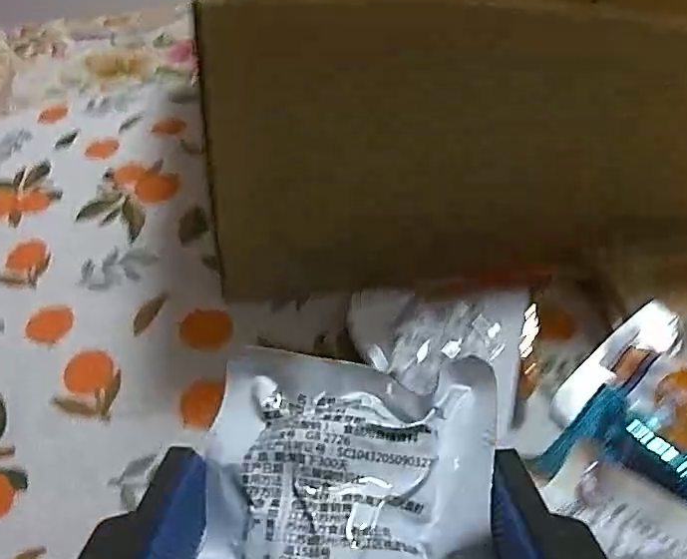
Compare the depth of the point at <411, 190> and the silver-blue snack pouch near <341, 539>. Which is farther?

the point at <411, 190>

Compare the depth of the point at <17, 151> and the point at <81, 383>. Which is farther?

the point at <17, 151>

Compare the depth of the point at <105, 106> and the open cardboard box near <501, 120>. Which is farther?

the point at <105, 106>

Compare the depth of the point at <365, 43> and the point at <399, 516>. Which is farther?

the point at <365, 43>

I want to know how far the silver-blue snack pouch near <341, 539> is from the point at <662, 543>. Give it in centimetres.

~11.0 cm

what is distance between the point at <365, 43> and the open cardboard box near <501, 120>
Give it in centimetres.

~5.7 cm

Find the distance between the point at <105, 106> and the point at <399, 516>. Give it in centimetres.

~33.7 cm

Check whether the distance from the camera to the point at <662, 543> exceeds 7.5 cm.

yes

